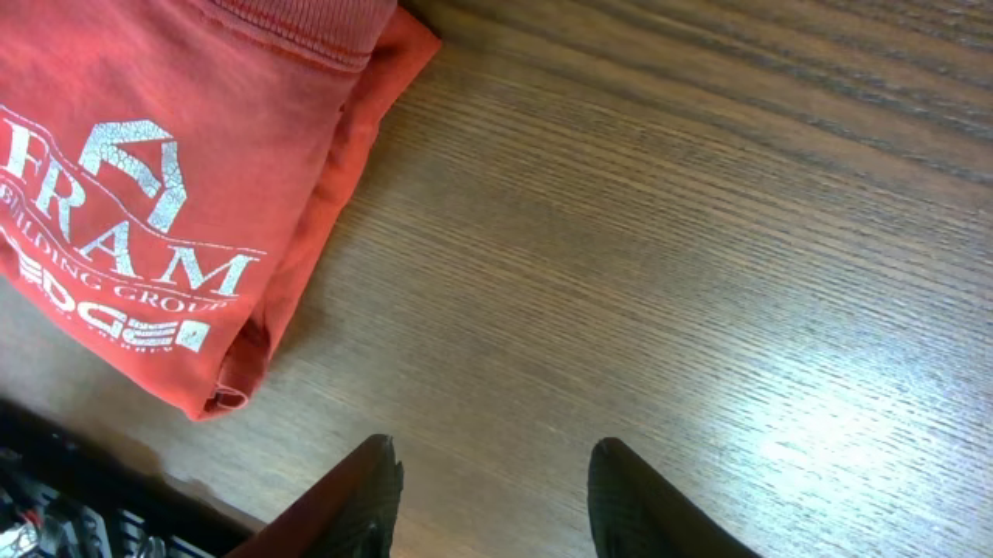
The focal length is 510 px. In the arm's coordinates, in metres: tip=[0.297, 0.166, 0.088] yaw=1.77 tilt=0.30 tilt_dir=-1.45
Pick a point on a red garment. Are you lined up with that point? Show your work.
Red garment: at (191, 107)
Going straight down, the gripper lands at: (575, 270)
Offset right in the image ≈ -0.108 m
Offset up in the image ≈ 0.058 m
Image right, in the arm's axes = (cos(yaw), sin(yaw)) = (cos(1.77), sin(1.77)) = (-0.198, 0.980)
Image up, in the arm's axes = (-sin(yaw), cos(yaw)) = (-0.980, -0.198)
Move = offset right · image right + offset up · image up = -0.108 · (-0.198, 0.980) + 0.058 · (-0.980, -0.198) = (-0.035, -0.117) m
Target = tip + move = (0.297, 0.166) + (-0.035, -0.117) = (0.262, 0.049) m
Length of the move = √((-0.035)² + (-0.117)²) = 0.122 m
Lined up (within 0.02 m)? 0.122 ≥ 0.02, so no
